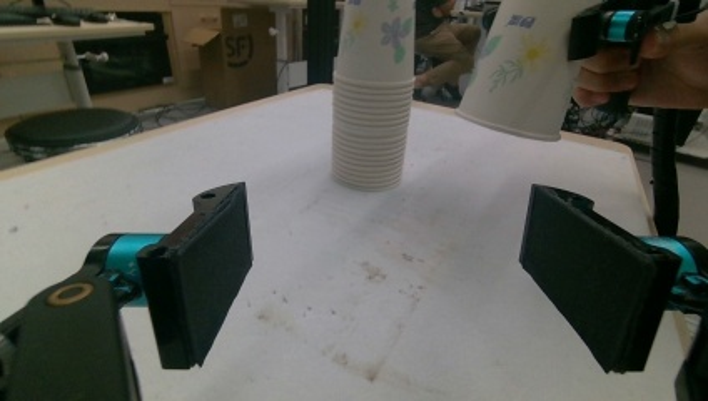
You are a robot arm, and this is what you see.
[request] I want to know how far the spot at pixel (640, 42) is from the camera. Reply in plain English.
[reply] The range from the camera to the spot at pixel (640, 42) is 22.3cm.
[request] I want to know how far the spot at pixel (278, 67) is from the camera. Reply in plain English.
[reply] The range from the camera to the spot at pixel (278, 67) is 261.4cm.
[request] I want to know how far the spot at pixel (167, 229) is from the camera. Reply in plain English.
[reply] The range from the camera to the spot at pixel (167, 229) is 26.8cm.
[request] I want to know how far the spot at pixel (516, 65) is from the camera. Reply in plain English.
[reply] The range from the camera to the spot at pixel (516, 65) is 20.7cm.
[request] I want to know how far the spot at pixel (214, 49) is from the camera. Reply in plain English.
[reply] The range from the camera to the spot at pixel (214, 49) is 246.5cm.
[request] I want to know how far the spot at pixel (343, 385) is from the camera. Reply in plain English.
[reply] The range from the camera to the spot at pixel (343, 385) is 16.7cm.
